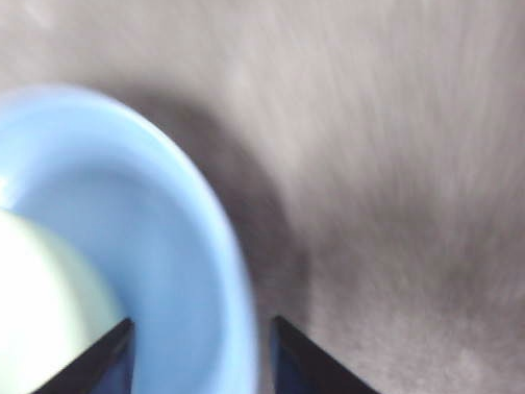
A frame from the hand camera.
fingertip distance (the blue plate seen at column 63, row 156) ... 13.5cm
